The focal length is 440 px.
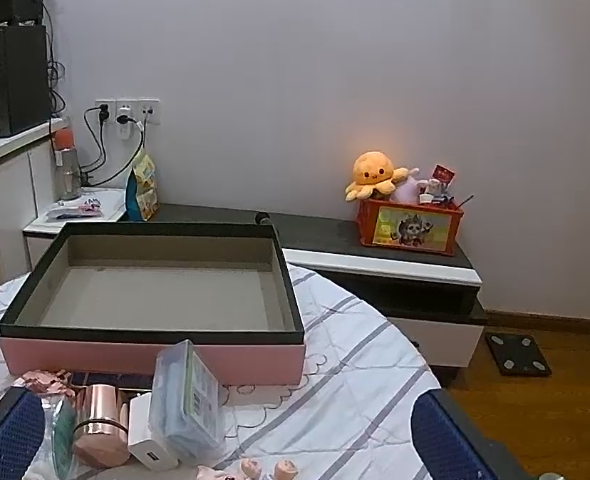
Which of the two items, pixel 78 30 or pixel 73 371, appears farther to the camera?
pixel 78 30

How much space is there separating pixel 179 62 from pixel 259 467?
1.423m

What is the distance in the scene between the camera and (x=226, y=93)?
1.453 meters

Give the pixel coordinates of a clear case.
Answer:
(189, 399)

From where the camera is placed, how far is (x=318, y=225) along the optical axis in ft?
5.090

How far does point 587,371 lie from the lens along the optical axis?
155.3cm

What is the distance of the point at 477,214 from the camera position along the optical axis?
161.6 cm

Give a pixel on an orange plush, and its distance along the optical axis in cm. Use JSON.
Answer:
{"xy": [376, 172], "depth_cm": 138.9}

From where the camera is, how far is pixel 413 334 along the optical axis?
1.364m

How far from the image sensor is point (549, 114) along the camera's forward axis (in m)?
1.448

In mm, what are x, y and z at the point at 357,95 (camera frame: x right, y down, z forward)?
(225, -496, 1454)

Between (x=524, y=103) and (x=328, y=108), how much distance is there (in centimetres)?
75.4

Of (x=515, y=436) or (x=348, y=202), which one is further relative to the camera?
(x=348, y=202)

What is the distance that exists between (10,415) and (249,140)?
1.498 m

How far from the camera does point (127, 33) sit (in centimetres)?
135.5

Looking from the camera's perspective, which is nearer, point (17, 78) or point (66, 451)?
point (66, 451)

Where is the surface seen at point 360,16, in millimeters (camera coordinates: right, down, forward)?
(243, -750, 1343)

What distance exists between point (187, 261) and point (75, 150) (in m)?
1.150

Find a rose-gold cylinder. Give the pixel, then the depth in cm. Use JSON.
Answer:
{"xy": [100, 426], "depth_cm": 27.6}

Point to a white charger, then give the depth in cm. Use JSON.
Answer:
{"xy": [149, 439], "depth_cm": 27.6}

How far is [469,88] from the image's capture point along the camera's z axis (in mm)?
1430
